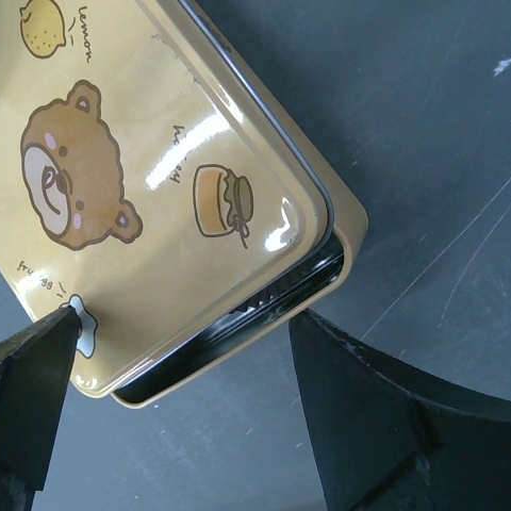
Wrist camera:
Is the lid at [127, 183] left or right of the gripper, and by how much?
left 0.017 m
What distance is the lid at [127, 183] from the camera at?
0.128 m
